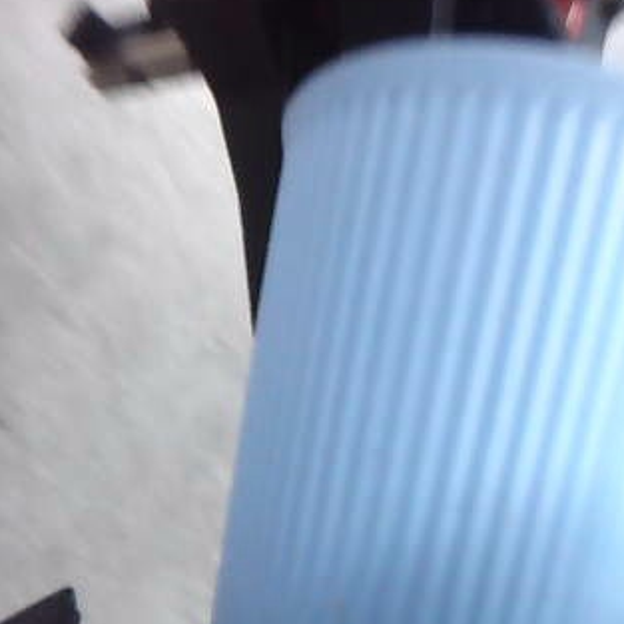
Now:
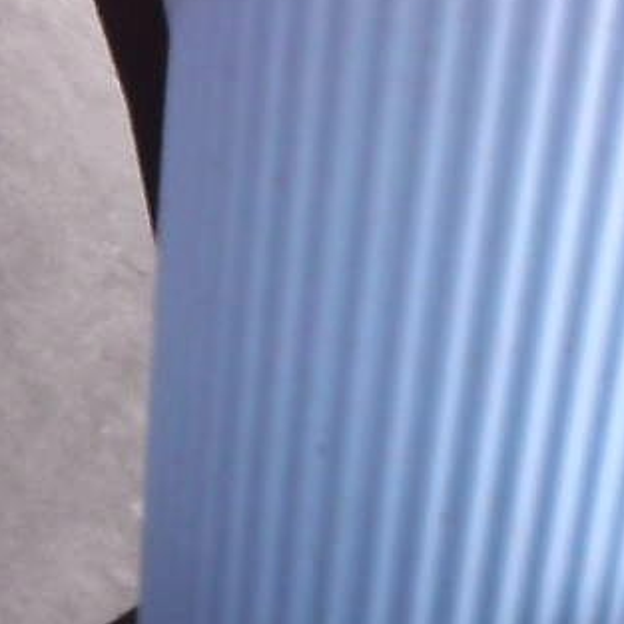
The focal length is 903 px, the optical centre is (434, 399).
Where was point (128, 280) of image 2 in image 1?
[219, 355]
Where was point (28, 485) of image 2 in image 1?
[128, 534]
